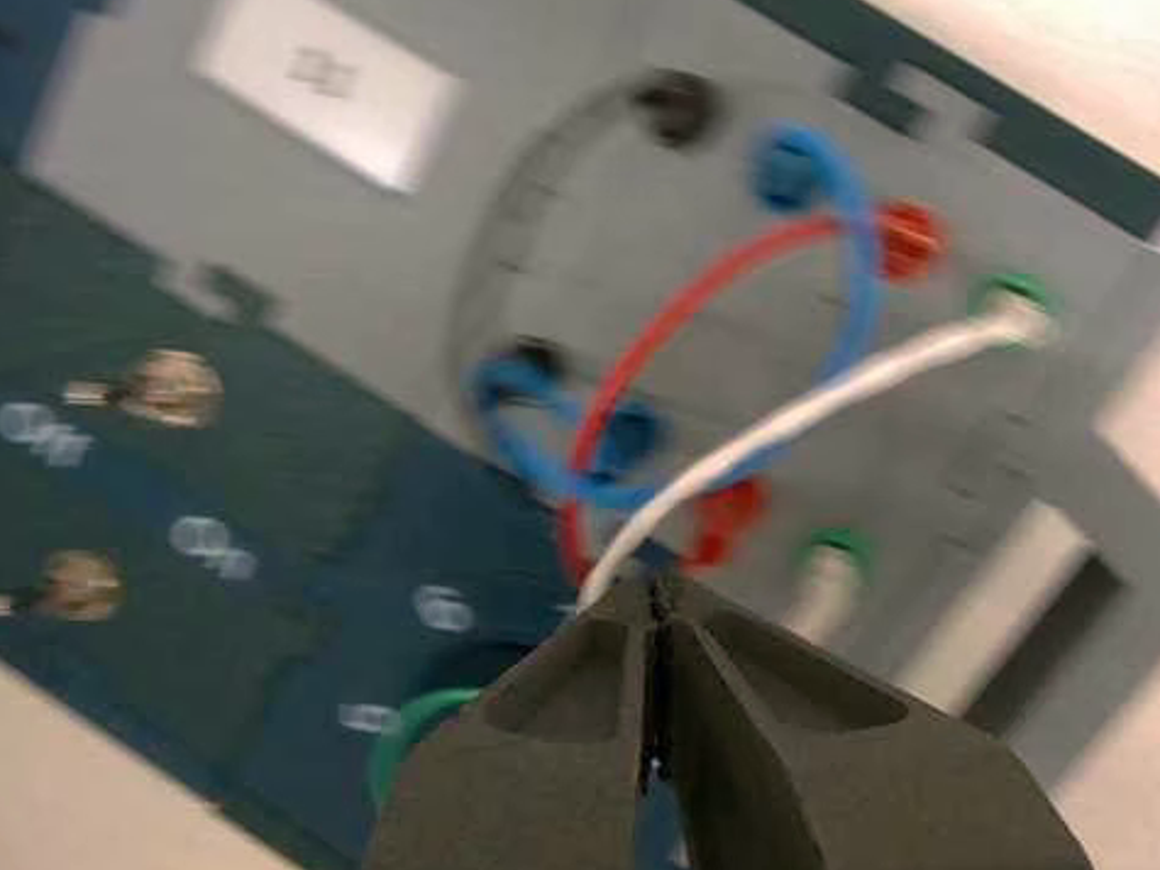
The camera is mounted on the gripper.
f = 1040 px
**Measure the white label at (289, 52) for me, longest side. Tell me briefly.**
Roughly 5.1 centimeters at its longest.

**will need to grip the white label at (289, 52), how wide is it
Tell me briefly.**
Approximately 2.4 centimeters.

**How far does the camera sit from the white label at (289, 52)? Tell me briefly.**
Maybe 19.7 centimeters.

